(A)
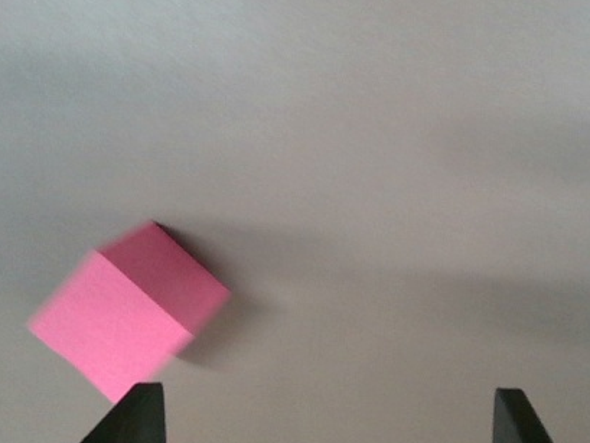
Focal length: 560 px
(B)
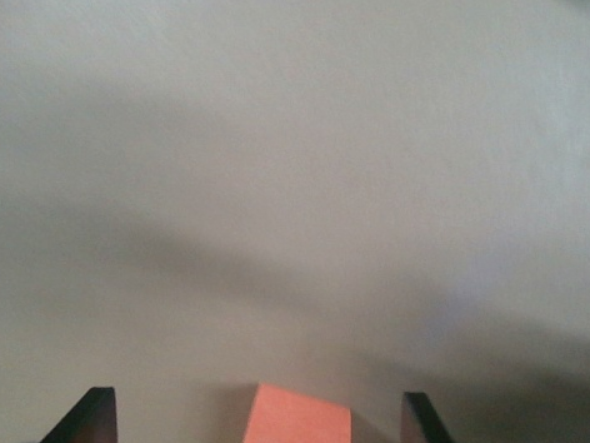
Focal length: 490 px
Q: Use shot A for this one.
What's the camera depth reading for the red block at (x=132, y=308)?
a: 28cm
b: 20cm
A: a
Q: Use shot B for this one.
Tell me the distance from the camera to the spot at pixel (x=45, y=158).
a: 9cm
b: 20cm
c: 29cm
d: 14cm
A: c
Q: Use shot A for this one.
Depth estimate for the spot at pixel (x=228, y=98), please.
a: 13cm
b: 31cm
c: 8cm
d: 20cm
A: b
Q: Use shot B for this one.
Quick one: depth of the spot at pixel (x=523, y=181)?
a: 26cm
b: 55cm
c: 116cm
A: a
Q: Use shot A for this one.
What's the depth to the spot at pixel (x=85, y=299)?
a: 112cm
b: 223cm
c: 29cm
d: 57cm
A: c
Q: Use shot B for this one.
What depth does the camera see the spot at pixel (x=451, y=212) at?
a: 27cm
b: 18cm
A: a
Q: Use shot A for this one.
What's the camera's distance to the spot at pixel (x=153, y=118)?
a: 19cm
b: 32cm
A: b
